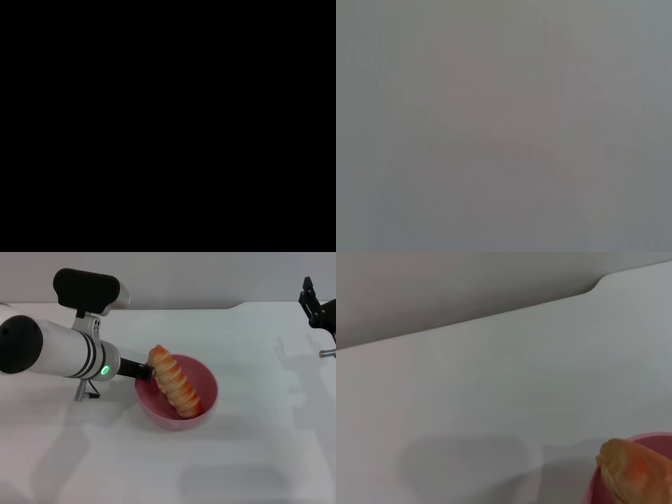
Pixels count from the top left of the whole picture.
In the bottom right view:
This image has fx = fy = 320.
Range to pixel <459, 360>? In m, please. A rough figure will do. 0.33 meters
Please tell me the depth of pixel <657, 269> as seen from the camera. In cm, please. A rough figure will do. 46 centimeters
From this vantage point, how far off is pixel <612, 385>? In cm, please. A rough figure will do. 33 centimeters
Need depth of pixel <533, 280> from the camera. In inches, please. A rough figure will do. 15 inches
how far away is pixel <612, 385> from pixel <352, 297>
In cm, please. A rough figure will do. 27 centimeters
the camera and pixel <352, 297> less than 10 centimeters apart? no
